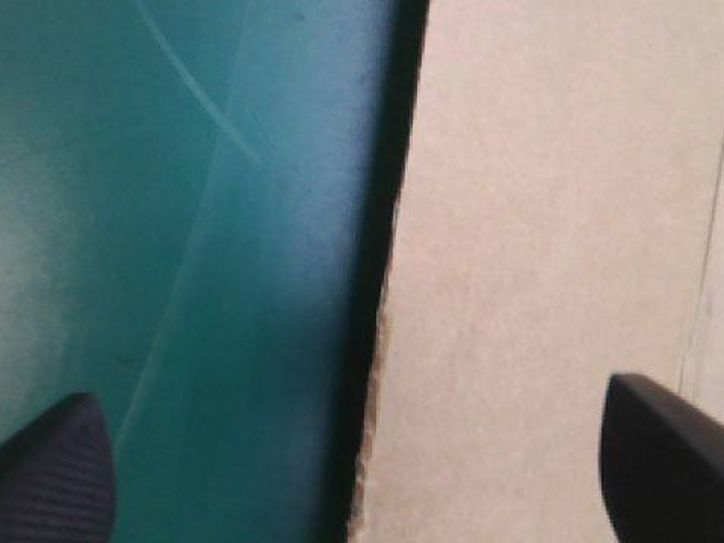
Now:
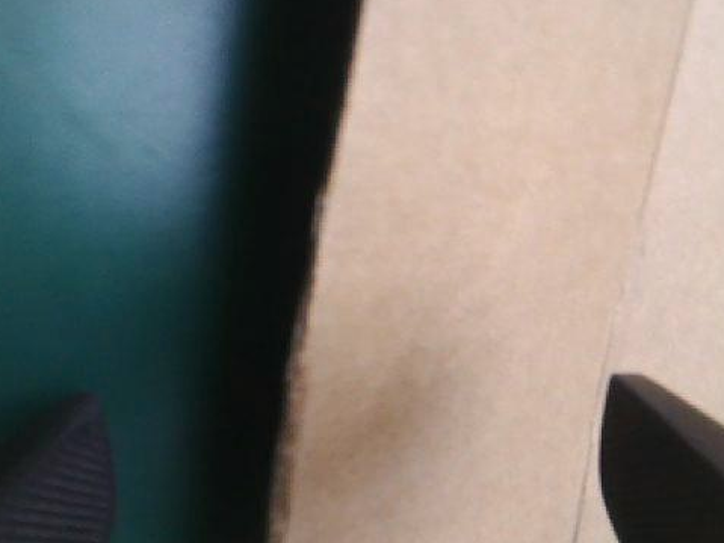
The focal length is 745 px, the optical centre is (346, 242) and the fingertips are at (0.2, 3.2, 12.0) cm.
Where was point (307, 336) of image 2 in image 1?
[387, 294]
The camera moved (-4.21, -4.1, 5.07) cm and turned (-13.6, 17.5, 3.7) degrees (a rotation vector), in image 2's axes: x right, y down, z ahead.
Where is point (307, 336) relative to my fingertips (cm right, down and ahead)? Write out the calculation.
Match in image 1: (387, 294)
Lens distortion: small
With the camera's turn undone = (387, 294) rotated by (13.6, -17.5, -3.7) degrees = (151, 118)
Parallax in y = 118 − 336 = -218 px
Pixels from centre = 118 − 242 = -124 px
Depth = (focal length × move down − pixels from centre × move ahead) / parallax = (745 × (-4.1) − (-124) × 5.07) / (-218) = (-3054.5 − (-628.68)) / (-218) = -2425.82 / (-218) = 11.1 cm
Right of the camera = (x − centre x) × depth / focal length = (307 − 346) × 11.1 / 745 = -0.6 cm
Down from the camera = (y − centre y) × depth / focal length = (336 − 242) × 11.1 / 745 = 1.4 cm
From the fingertips = (right, down, depth) − fingertips = (-0.6, 1.4, 11.1) − (0.2, 3.2, 12.0) = (-0.8, -1.8, -0.9) cm
If I closed now, would that point be between the fingertips? no
